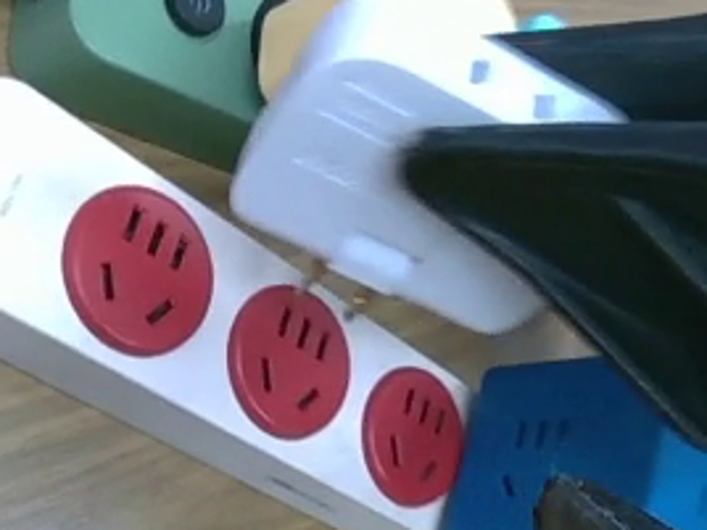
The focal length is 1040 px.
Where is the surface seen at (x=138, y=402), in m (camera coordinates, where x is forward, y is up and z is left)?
(0.226, -0.031, 0.048)

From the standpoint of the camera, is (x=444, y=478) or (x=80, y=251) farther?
(x=444, y=478)

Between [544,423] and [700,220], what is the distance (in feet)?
0.348

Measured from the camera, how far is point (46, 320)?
0.204m

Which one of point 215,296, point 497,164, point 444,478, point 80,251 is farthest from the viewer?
point 444,478

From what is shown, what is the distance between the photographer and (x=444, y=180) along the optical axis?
177 millimetres

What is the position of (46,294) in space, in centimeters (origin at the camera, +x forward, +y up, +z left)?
(20.5, -0.6, 6.2)

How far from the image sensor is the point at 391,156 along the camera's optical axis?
0.603ft

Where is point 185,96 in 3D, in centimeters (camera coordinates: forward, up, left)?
(23.9, 3.8, 3.8)

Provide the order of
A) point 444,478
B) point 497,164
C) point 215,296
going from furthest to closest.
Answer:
point 444,478 → point 215,296 → point 497,164

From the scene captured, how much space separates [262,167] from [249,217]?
0.014 metres

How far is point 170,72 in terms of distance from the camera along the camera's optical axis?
236 millimetres

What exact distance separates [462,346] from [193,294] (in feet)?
0.420

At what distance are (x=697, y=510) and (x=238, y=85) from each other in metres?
0.147

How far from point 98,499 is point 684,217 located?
0.144 m

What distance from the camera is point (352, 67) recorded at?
0.170 meters

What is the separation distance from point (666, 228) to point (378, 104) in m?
0.051

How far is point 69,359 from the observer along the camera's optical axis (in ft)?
0.703

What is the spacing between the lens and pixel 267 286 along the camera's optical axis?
24.5cm

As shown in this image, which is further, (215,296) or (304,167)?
(215,296)

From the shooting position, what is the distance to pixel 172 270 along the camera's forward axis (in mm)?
225

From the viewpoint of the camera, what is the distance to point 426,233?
0.646ft

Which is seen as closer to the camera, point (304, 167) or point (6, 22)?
point (304, 167)
